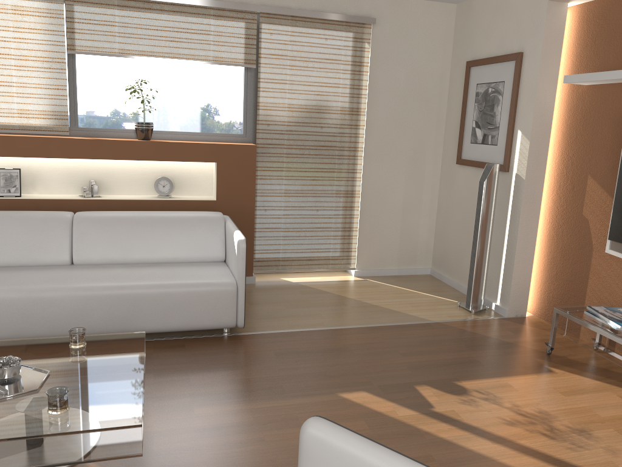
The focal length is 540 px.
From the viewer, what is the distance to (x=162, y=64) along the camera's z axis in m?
4.50

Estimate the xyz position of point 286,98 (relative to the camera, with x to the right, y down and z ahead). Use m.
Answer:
(-0.21, -1.14, 4.58)

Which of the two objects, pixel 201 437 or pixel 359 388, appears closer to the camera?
pixel 201 437

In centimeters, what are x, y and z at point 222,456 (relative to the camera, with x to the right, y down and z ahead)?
(-37, 95, 228)

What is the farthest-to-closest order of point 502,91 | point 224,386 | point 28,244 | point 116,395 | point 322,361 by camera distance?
point 502,91 → point 28,244 → point 322,361 → point 224,386 → point 116,395

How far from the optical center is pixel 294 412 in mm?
2659

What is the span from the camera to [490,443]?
2.48m

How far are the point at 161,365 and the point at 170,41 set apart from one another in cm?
255

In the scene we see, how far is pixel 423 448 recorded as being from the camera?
241 cm

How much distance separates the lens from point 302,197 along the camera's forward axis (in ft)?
15.7

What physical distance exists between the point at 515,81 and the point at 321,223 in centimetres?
198

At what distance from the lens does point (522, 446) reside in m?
2.47

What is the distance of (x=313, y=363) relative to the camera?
3.22m

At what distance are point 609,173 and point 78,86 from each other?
4.01m

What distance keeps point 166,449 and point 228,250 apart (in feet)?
5.81

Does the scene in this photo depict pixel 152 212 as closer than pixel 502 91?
Yes

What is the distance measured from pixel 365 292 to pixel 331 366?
59.3 inches

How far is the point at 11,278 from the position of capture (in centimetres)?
331

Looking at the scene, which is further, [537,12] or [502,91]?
[502,91]

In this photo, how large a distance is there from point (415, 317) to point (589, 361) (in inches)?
47.1

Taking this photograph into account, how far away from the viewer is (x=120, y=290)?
129 inches

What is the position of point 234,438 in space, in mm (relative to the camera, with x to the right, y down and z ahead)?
(-342, 918, 2420)

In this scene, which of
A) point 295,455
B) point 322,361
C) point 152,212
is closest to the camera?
point 295,455
